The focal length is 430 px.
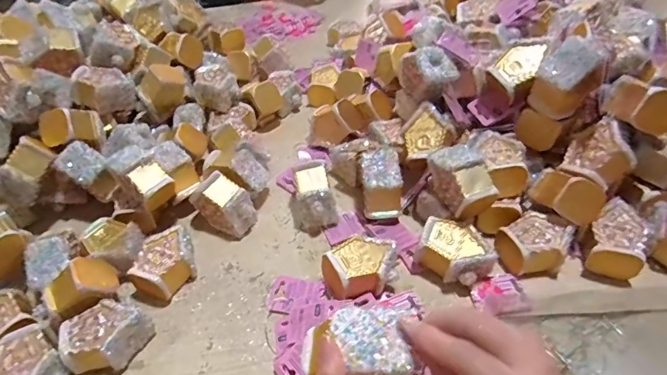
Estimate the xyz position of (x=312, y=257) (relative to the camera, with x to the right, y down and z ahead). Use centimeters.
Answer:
(-2.7, 8.8, 54.7)

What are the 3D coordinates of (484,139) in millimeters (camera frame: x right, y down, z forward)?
(189, -60, 559)

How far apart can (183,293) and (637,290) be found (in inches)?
20.33

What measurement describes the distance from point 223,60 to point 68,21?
9.50 inches

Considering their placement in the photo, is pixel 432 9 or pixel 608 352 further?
pixel 432 9

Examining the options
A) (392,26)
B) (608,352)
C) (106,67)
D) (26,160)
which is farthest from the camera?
(392,26)

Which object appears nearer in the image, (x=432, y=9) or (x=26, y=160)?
(x=26, y=160)

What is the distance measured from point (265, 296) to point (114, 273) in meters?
0.18

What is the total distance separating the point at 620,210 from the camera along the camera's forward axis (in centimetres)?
51.3

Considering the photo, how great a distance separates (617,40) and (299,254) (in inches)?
18.30

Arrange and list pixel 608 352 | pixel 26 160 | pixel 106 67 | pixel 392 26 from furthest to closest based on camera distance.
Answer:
pixel 392 26 > pixel 106 67 > pixel 26 160 > pixel 608 352

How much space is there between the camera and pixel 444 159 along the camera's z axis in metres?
0.52

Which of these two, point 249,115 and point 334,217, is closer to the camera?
point 334,217

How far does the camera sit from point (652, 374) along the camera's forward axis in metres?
0.43

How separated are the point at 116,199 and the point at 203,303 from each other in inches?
7.82

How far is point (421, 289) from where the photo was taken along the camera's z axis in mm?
507

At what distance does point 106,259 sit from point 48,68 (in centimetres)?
32.5

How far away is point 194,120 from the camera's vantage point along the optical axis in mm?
670

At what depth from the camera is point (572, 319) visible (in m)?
0.47

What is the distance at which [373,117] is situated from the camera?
0.67m

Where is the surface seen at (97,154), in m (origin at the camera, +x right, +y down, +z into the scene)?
(-0.316, -0.044, 0.567)

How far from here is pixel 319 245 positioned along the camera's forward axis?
1.831 feet

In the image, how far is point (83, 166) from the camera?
1.835ft
